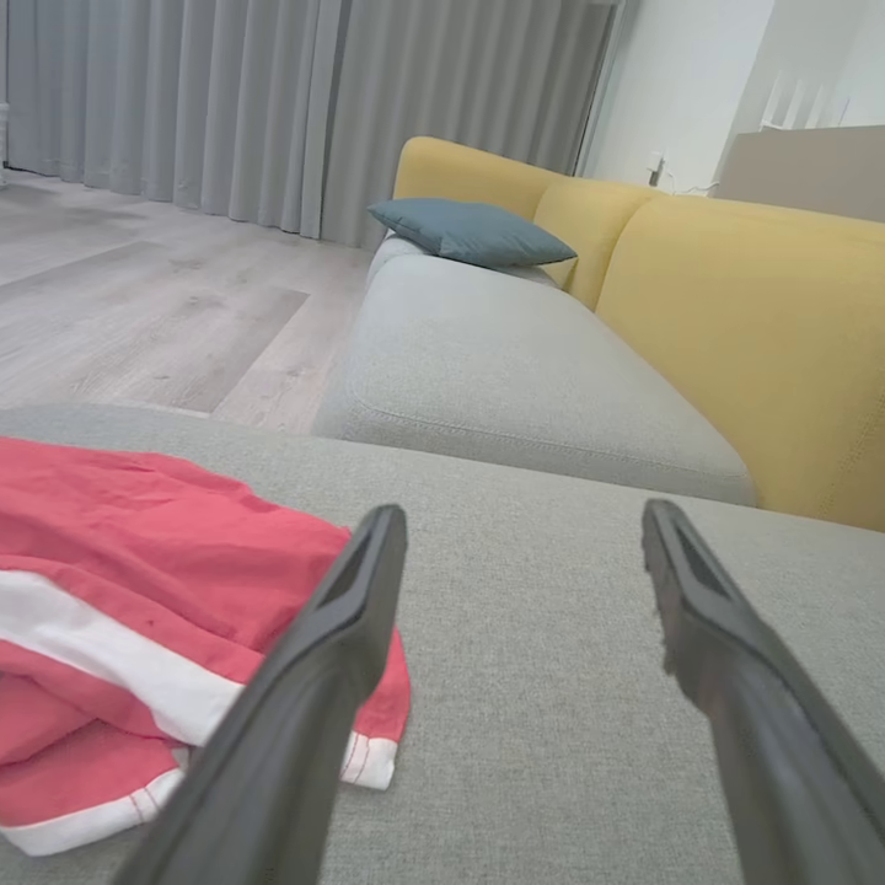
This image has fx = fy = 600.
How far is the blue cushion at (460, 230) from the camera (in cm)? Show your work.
Real size ~ 63.8 cm
Edge pixels: (370, 213), (575, 252)
Size in pixels = sqrt((575 - 370)**2 + (252 - 213)**2) = 209 px
Depth = focal length * real size / size in pixels = 600 * 63.8 / 209 = 183.2 cm
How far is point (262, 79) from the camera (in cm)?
312.5
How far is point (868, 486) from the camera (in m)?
0.73
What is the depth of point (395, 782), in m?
0.23
